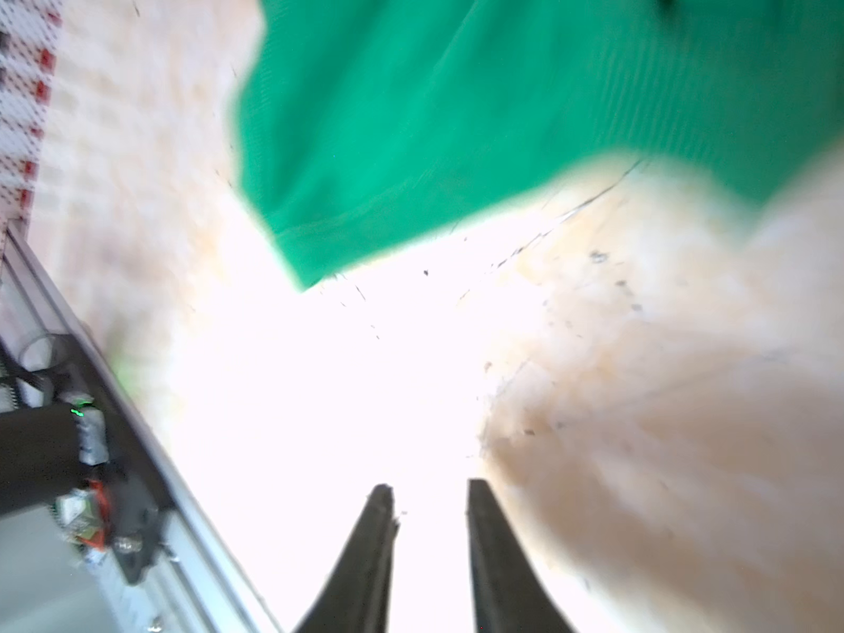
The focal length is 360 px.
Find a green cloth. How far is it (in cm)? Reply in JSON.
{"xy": [414, 108], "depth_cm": 13.7}
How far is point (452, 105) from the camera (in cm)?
13.0
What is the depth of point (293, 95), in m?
0.170
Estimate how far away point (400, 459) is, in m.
0.142
